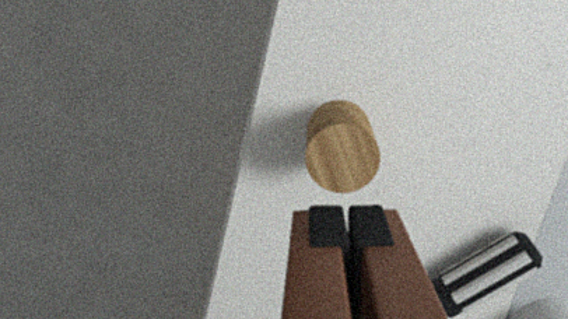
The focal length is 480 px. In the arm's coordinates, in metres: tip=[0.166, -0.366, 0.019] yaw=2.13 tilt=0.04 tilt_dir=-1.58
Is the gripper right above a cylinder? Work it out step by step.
Cylinder: pixel (342, 147)
Going straight down, the gripper lands at: (333, 146)
Error right in the image ≈ 0.003 m
Error up in the image ≈ -0.001 m
Image right, in the arm's axes = (cos(yaw), sin(yaw)) = (cos(2.13), sin(2.13)) = (-0.531, 0.848)
Image up, in the arm's axes = (-sin(yaw), cos(yaw)) = (-0.848, -0.531)
Move = error right · image right + error up · image up = 0.003 · (-0.531, 0.848) + (-0.001) · (-0.848, -0.531) = (-0.001, 0.003) m
Target = tip + move = (0.166, -0.366) + (-0.001, 0.003) = (0.165, -0.363) m
Distance to move = √((-0.001)² + 0.003²) = 0.003 m
Lined up (within 0.02 m)? 0.003 < 0.02, so yes
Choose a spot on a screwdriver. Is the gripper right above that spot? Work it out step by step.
Screwdriver: pixel (486, 273)
Going straight down, the gripper lands at: (333, 146)
Error right in the image ≈ 0.070 m
Error up in the image ≈ -0.067 m
Image right, in the arm's axes = (cos(yaw), sin(yaw)) = (cos(2.13), sin(2.13)) = (-0.531, 0.848)
Image up, in the arm's axes = (-sin(yaw), cos(yaw)) = (-0.848, -0.531)
Move = error right · image right + error up · image up = 0.070 · (-0.531, 0.848) + (-0.067) · (-0.848, -0.531) = (0.020, 0.095) m
Target = tip + move = (0.166, -0.366) + (0.020, 0.095) = (0.186, -0.271) m
Distance to move = √(0.020² + 0.095²) = 0.097 m
Lined up (within 0.02 m)? 0.097 ≥ 0.02, so no
